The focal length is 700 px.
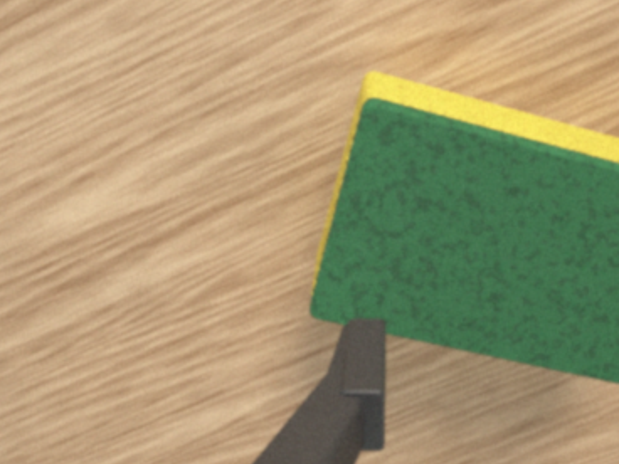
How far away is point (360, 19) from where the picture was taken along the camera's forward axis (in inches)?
7.08

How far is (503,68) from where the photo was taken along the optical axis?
18.2 cm

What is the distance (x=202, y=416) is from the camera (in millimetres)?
240

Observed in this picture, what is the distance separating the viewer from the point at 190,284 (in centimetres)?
21.8

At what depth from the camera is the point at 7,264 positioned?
21.9 centimetres

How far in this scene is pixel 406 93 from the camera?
6.70 inches

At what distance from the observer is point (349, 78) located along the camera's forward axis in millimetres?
187

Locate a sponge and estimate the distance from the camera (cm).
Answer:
(505, 231), 16.6 cm

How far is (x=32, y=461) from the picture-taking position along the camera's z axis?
0.253 metres
